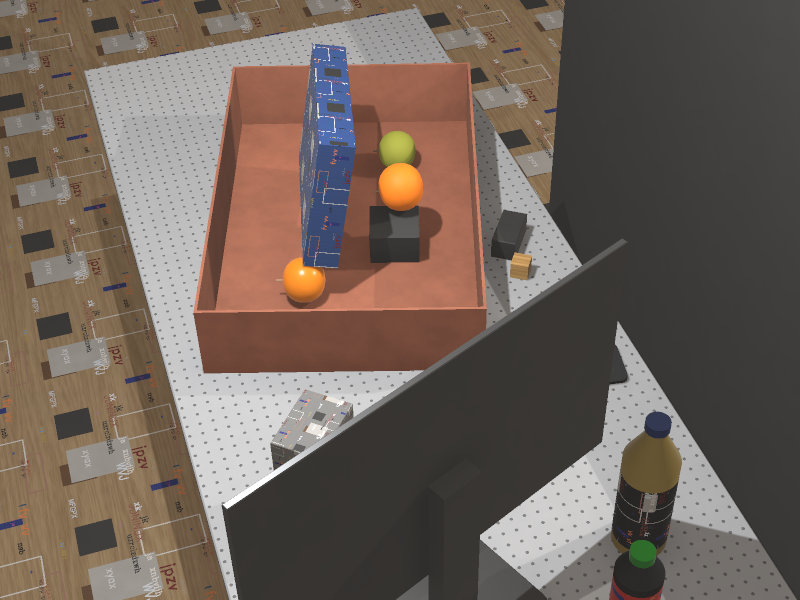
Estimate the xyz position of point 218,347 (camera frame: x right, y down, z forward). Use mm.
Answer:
(-254, 66, 1867)

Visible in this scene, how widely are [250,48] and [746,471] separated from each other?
120.3 cm

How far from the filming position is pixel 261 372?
1.902 metres

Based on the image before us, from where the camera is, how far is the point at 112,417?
2.854m

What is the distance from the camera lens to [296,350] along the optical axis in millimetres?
1871

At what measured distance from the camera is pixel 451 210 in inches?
84.73

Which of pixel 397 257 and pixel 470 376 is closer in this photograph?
pixel 470 376

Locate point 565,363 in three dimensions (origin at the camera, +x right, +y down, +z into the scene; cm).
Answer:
(18.2, 7.0, 146.5)

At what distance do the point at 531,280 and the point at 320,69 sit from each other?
45.2 centimetres

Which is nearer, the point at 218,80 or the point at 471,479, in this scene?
the point at 471,479

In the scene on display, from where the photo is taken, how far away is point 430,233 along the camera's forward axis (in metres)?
2.112

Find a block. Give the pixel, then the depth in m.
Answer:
(508, 234), 2.056 m

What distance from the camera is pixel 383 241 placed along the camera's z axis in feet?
6.639

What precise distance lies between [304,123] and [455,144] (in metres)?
0.289

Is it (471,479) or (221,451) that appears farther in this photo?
(221,451)

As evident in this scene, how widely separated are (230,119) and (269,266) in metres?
0.284

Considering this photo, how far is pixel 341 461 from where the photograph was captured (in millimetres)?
1256

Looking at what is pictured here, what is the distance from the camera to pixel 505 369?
138.0 centimetres
